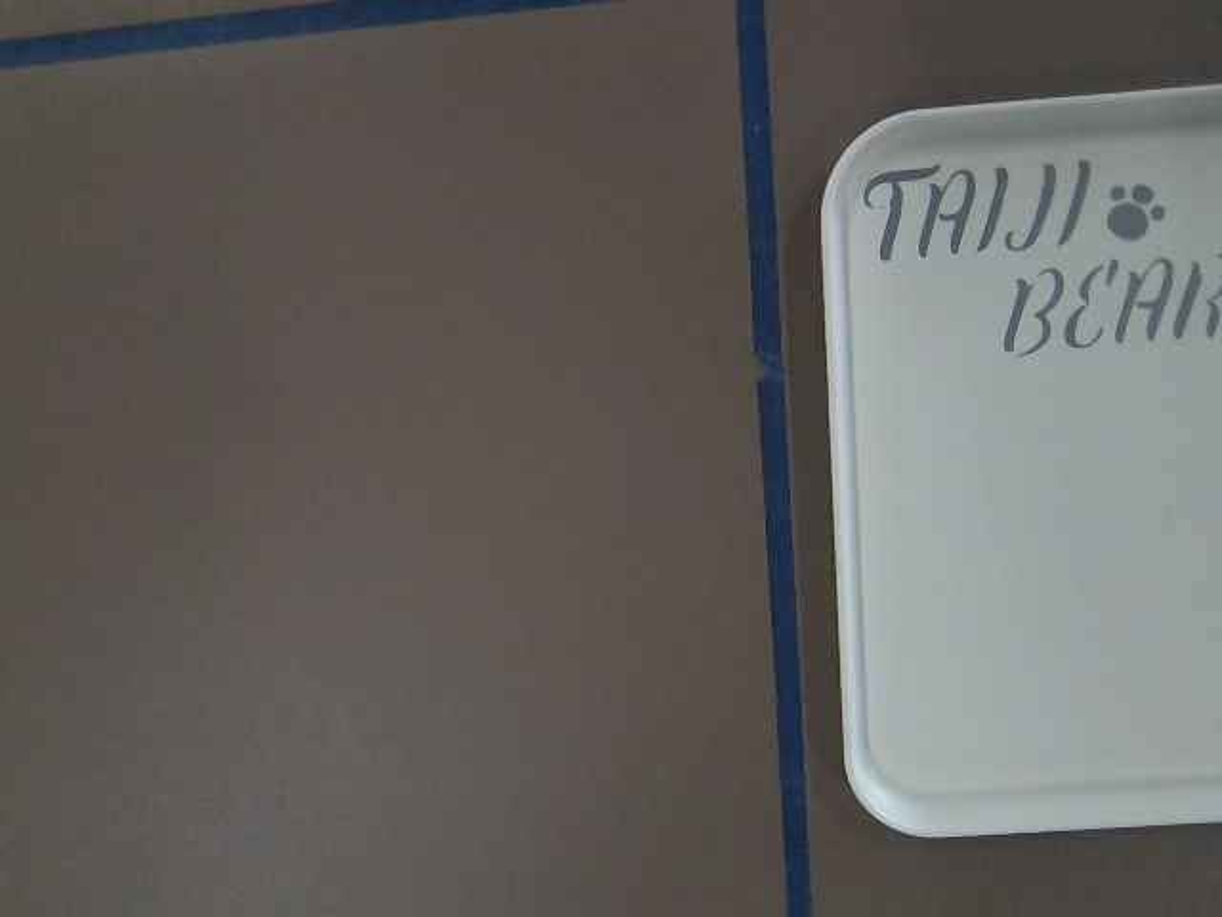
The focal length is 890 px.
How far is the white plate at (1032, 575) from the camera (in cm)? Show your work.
Real span ≈ 27.1 cm
Edges: (1021, 102), (1021, 831)
Span in pixels = 831 − 102 = 729 px
Distance from the camera = focal length × real span / span in pixels = 890 × 27.1 / 729 = 33.1 cm
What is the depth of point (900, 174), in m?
0.312
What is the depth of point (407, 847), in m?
0.365
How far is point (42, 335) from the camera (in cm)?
34.0
